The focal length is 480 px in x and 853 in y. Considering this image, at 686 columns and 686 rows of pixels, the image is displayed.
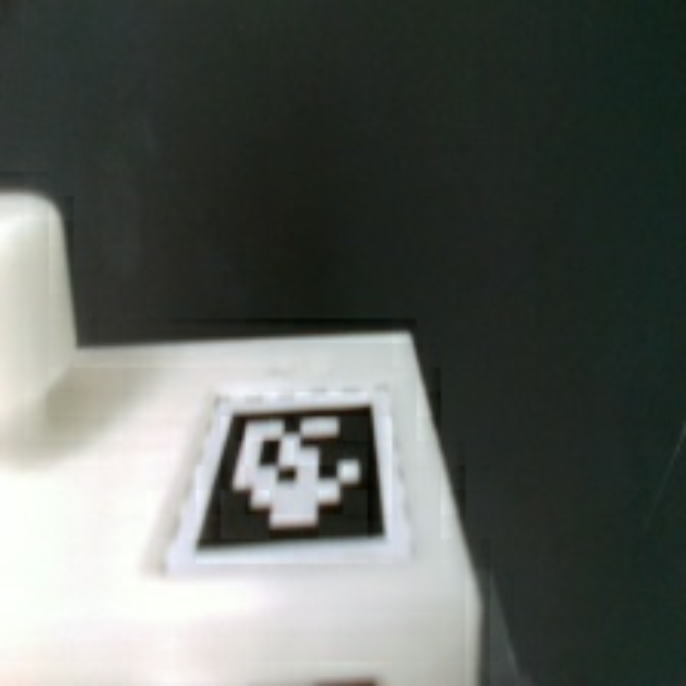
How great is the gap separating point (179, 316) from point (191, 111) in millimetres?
35

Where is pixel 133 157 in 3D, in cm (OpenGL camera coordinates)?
(-6.2, 2.9, -14.1)

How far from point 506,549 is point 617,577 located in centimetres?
4.1

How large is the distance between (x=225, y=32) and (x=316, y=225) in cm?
4.0

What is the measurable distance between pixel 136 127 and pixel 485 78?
0.334 feet

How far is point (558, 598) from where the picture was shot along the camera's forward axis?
6.82 inches

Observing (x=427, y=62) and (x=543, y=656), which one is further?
(x=543, y=656)

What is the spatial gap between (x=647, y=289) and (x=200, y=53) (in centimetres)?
14.4

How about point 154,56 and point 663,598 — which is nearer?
point 154,56

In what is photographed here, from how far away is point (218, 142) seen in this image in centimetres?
14.2

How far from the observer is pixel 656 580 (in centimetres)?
17.4

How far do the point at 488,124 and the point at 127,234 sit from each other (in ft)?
0.359

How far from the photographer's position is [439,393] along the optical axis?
158mm

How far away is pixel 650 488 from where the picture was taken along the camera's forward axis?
6.60 inches

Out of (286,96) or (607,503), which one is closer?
(286,96)

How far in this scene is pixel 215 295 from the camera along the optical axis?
149 mm

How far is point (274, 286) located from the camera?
150 millimetres

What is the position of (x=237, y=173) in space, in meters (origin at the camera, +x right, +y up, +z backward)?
(-0.033, 0.027, -0.143)

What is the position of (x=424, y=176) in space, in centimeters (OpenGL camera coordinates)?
(2.3, 2.8, -14.6)

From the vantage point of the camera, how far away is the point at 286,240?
0.483 feet

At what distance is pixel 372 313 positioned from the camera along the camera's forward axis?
6.02 inches
